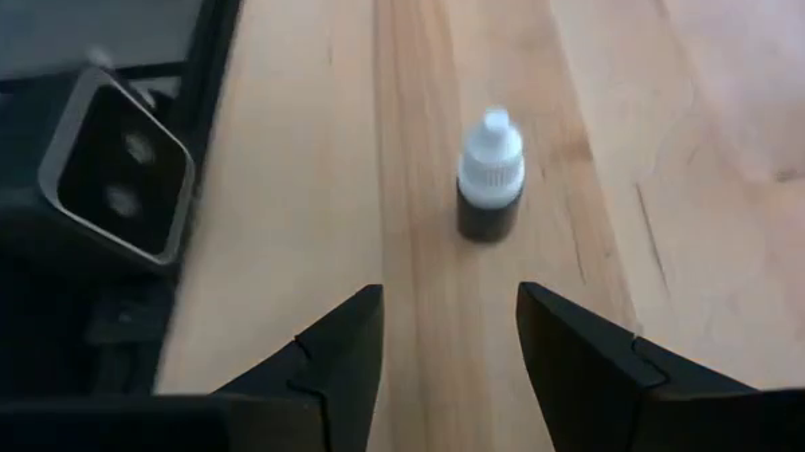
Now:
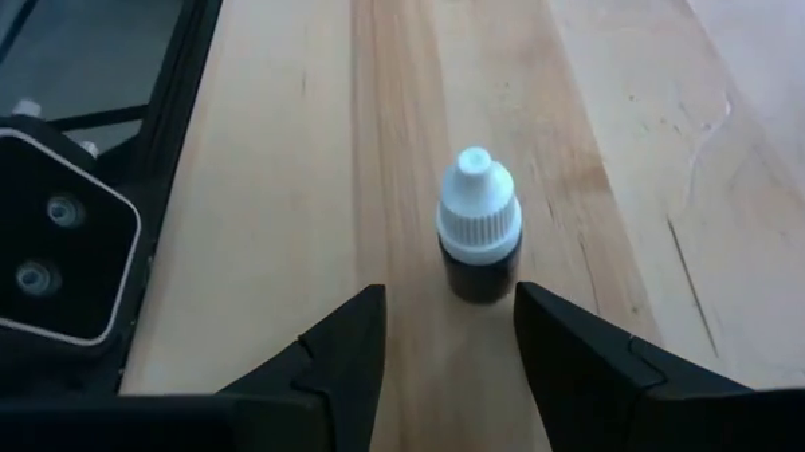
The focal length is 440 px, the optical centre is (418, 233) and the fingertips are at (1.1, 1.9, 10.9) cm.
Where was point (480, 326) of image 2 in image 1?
[485, 265]
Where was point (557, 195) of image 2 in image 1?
[549, 161]
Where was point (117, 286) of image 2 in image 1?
[172, 215]
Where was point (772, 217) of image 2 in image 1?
[718, 188]
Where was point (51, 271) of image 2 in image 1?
[131, 196]
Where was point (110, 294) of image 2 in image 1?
[169, 221]
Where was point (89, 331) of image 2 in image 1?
[154, 248]
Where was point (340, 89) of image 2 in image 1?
[363, 64]
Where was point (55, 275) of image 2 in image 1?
[134, 200]
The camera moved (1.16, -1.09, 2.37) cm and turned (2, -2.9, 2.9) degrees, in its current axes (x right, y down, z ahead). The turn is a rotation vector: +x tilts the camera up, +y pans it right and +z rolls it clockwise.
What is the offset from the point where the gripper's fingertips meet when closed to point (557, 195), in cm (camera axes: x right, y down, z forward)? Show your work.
Same point in image 1: (549, 161)
Lens distortion: small
With the camera's turn undone = (549, 161) rotated by (-2, 2.9, -2.9) degrees = (569, 168)
Parallax in y = 168 - 195 = -27 px
Pixels from centre = 168 - 233 = -65 px
Depth = (focal length * move down - pixels from centre * move ahead) / parallax = (440 * (-1.09) - (-65) * 2.37) / (-27) = (-479.6 - (-154.05)) / (-27) = -325.55 / (-27) = 12.1 cm
Right of the camera = (x - centre x) * depth / focal length = (557 - 418) * 12.1 / 440 = 3.8 cm
Down from the camera = (y - centre y) * depth / focal length = (195 - 233) * 12.1 / 440 = -1.0 cm
Offset = (right, down, depth) - fingertips = (3.8, -1.0, 12.1) - (1.1, 1.9, 10.9) = (2.7, -2.9, 1.2) cm
Would the fingertips close on that exact spot? no
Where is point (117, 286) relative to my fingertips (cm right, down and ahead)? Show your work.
Same point in image 1: (172, 215)
Lens distortion: small
With the camera's turn undone = (172, 215) rotated by (-2, 2.9, -2.9) degrees = (200, 242)
Parallax in x = 200 - 117 = 83 px
Pixels from centre = 200 - 418 = -218 px
Depth = (focal length * move right - pixels from centre * move ahead) / parallax = (440 * 1.16 - (-218) * 2.37) / 83 = (510.4 - (-516.66)) / 83 = 1027.06 / 83 = 12.4 cm
Right of the camera = (x - centre x) * depth / focal length = (117 - 418) * 12.4 / 440 = -8.5 cm
Down from the camera = (y - centre y) * depth / focal length = (286 - 233) * 12.4 / 440 = 1.5 cm
Offset = (right, down, depth) - fingertips = (-8.5, 1.5, 12.4) - (1.1, 1.9, 10.9) = (-9.6, -0.4, 1.5) cm
Would the fingertips close on that exact spot? no
